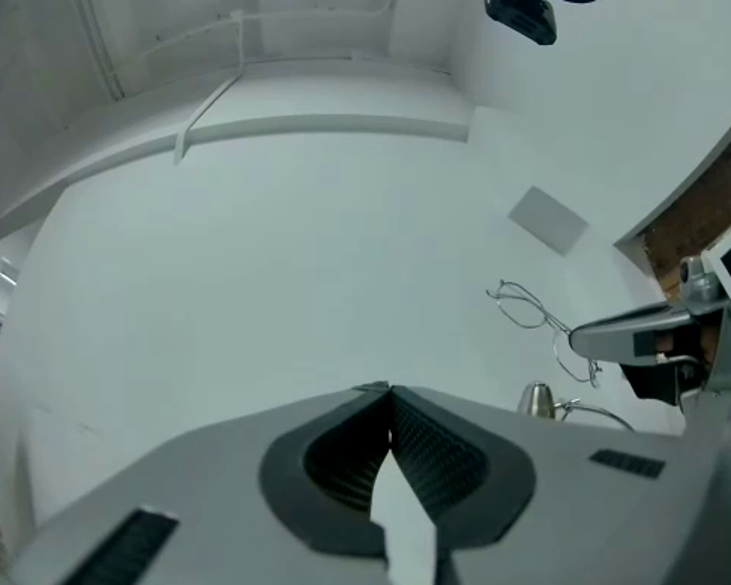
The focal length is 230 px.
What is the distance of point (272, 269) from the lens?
51.2 cm

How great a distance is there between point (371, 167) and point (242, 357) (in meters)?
0.663

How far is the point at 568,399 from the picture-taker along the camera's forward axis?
38.7 centimetres

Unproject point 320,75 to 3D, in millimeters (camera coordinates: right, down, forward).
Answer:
(-293, -1244, 991)

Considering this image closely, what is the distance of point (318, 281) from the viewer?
503mm

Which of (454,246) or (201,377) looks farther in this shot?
(454,246)

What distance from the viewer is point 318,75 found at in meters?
0.988

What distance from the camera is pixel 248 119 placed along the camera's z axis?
2.391 ft

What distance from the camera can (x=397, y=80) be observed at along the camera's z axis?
1012mm

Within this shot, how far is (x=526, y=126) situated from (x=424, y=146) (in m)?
0.442

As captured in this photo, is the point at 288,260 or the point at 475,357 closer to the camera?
the point at 475,357

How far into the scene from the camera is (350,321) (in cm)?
46.6

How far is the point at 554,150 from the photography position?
544 mm

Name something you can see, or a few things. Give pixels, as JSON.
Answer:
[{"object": "glasses", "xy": [526, 305]}]

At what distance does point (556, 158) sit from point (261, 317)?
1.007 meters

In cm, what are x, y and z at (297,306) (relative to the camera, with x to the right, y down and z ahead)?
(-14.3, 3.1, 47.6)

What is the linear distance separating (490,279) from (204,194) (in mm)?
885

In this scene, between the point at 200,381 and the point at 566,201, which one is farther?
the point at 566,201
